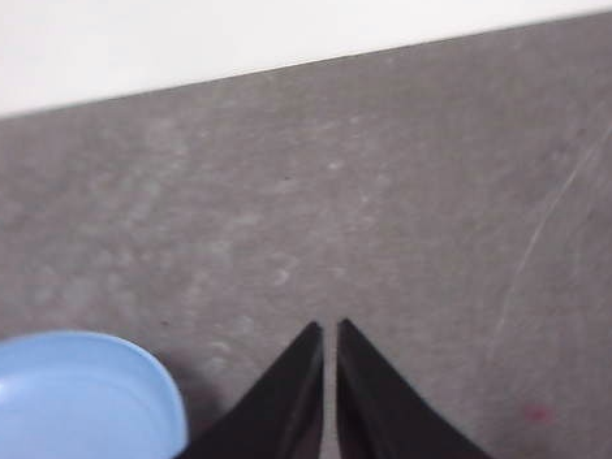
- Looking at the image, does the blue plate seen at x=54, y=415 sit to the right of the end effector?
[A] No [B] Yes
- A
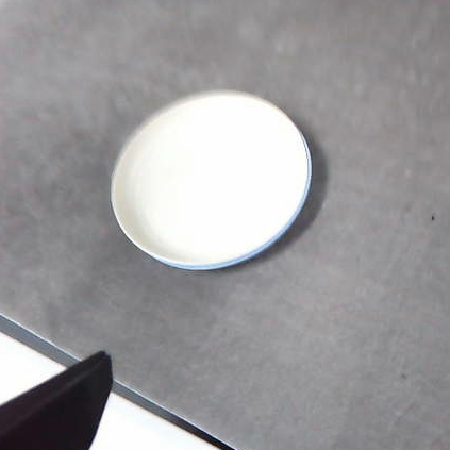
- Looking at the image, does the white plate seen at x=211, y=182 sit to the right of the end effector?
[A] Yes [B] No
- B
